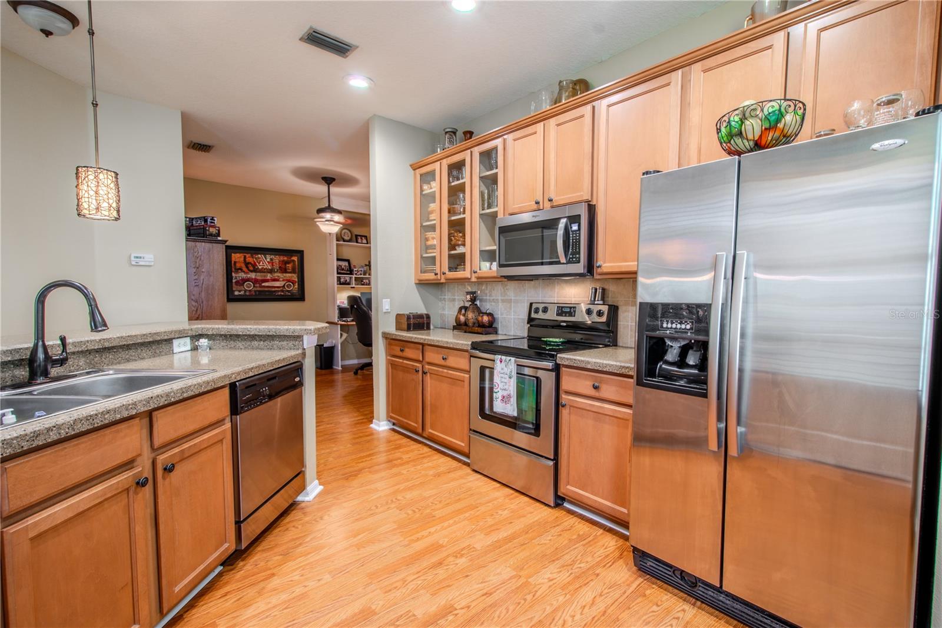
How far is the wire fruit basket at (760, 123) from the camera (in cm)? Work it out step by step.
Opposite edges: (716, 134), (805, 113)
True span ~ 35.5 cm
Apparent span = sqrt((805 - 716)**2 + (134 - 113)**2) = 91 px
Focal length ~ 400 px
Distance from the camera = focal length * true span / apparent span = 400 * 35.5 / 91 = 156.0 cm
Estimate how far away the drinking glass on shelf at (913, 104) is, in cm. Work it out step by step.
Opposite edges: (913, 88), (913, 117)
True span ~ 9.8 cm
Apparent span = 117 - 88 = 29 px
Distance from the camera = focal length * true span / apparent span = 400 * 9.8 / 29 = 135.2 cm
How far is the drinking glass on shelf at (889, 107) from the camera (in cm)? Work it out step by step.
Opposite edges: (887, 94), (887, 123)
True span ~ 9.8 cm
Apparent span = 123 - 94 = 29 px
Distance from the camera = focal length * true span / apparent span = 400 * 9.8 / 29 = 135.2 cm
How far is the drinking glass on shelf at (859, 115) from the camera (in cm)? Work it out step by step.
Opposite edges: (856, 100), (856, 129)
True span ~ 10.5 cm
Apparent span = 129 - 100 = 29 px
Distance from the camera = focal length * true span / apparent span = 400 * 10.5 / 29 = 144.8 cm
